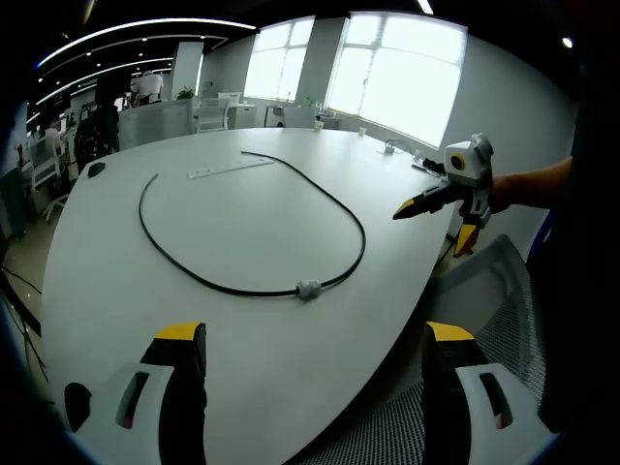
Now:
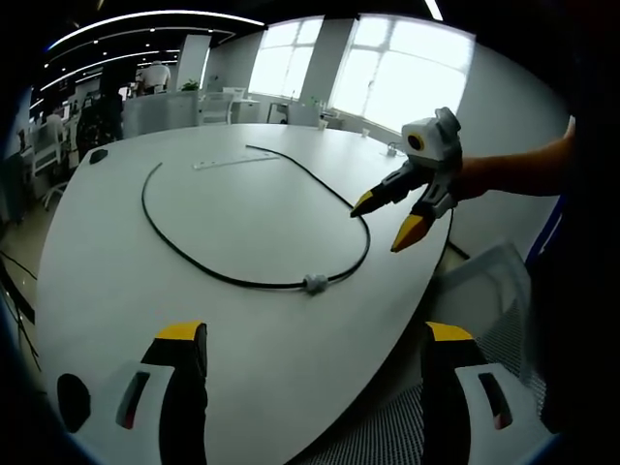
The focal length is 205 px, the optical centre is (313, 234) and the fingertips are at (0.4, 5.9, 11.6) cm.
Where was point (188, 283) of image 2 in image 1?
[184, 293]
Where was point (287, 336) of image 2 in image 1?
[281, 343]
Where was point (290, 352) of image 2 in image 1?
[284, 358]
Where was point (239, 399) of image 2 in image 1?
[238, 404]
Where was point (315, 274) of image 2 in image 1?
[307, 281]
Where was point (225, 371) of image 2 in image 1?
[223, 377]
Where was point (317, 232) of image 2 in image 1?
[312, 237]
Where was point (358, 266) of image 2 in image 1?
[353, 270]
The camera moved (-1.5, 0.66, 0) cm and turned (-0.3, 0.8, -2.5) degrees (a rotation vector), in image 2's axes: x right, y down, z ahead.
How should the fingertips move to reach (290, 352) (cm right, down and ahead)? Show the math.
In image 1: (284, 358)
Lens distortion: too large to triangulate
Estimated depth ≈ 19.4 cm
Right of the camera ≈ -2.5 cm
Down from the camera ≈ 12.7 cm
From the fingertips = (right, down, depth) - fingertips = (-2.5, 12.7, 19.4) - (0.4, 5.9, 11.6) = (-2.9, 6.8, 7.8) cm
Between the fingers? no
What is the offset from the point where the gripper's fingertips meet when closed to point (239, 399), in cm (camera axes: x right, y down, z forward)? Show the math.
In image 1: (238, 404)
Lens distortion: too large to triangulate
Estimated depth ≈ 13.8 cm
Right of the camera ≈ -7.0 cm
Down from the camera ≈ 15.7 cm
From the fingertips = (right, down, depth) - fingertips = (-7.0, 15.7, 13.8) - (0.4, 5.9, 11.6) = (-7.4, 9.8, 2.2) cm
Between the fingers? no
